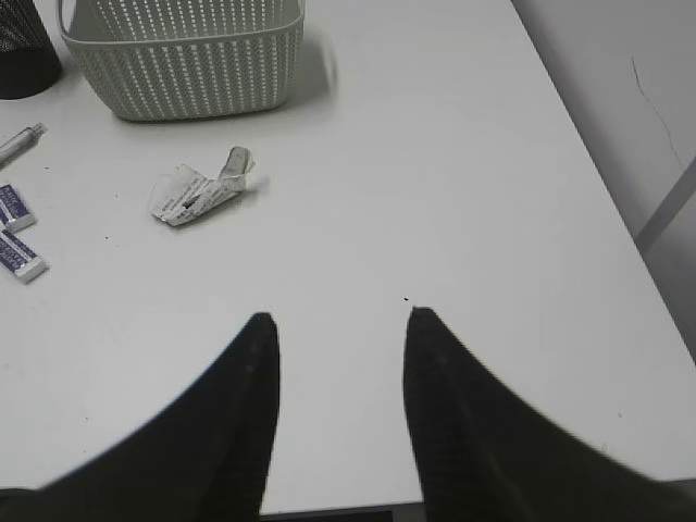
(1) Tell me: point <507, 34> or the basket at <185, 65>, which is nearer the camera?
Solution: The basket at <185, 65>.
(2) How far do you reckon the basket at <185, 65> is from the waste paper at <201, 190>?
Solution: I'd say 11 cm.
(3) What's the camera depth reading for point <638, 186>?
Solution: 48 cm.
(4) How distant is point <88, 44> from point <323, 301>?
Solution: Approximately 28 cm.
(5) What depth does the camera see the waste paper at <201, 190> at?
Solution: 43 cm or so.
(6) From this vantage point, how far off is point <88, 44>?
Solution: The depth is 43 cm.
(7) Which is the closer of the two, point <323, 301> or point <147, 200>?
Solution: Going with point <323, 301>.
